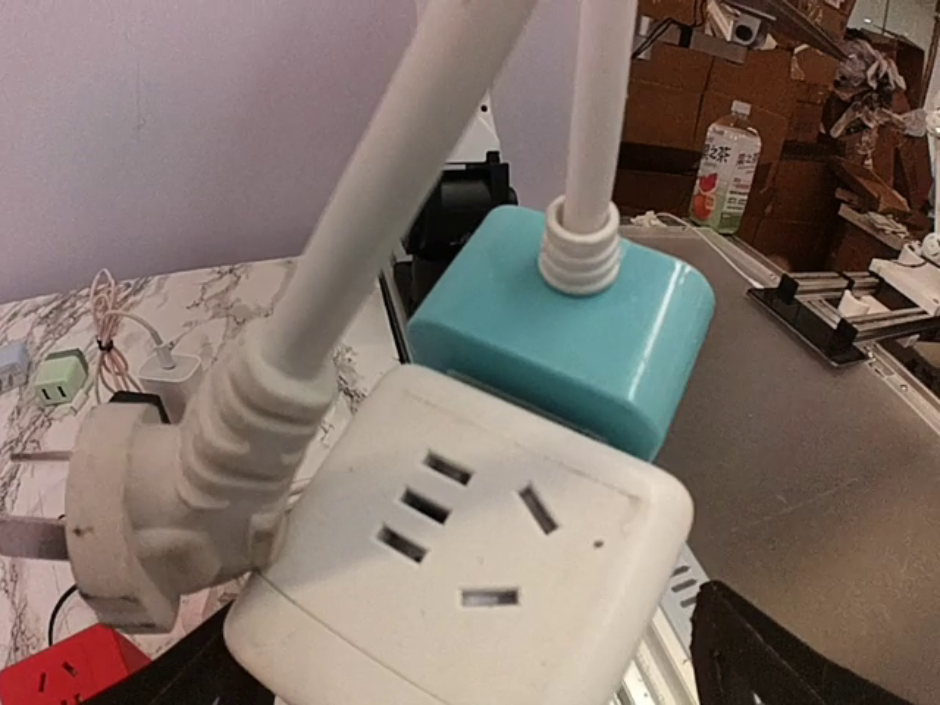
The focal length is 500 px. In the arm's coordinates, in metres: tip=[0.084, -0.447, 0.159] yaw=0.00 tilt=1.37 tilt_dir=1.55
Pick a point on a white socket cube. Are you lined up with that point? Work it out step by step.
White socket cube: pixel (470, 573)
Where the gripper would land if lowered vertically: (483, 621)
Offset right in the image ≈ -0.005 m
Offset up in the image ≈ -0.010 m (measured in the arm's xy plane; from this camera angle, the point appears above the landing spot)
Image right, in the arm's axes = (cos(yaw), sin(yaw)) = (cos(0.00), sin(0.00)) = (1.000, 0.000)
Image up, in the arm's axes = (-sin(yaw), cos(yaw)) = (0.000, 1.000)
Move = offset right × image right + offset up × image up = -0.005 × (1.000, 0.000) + (-0.010) × (0.000, 1.000) = (-0.005, -0.010) m
Goal = tip + move = (0.084, -0.447) + (-0.005, -0.010) = (0.079, -0.457) m
Length of the move = √((-0.005)² + (-0.010)²) = 0.011 m
Lined up (within 0.02 m)? 0.011 < 0.02, so yes
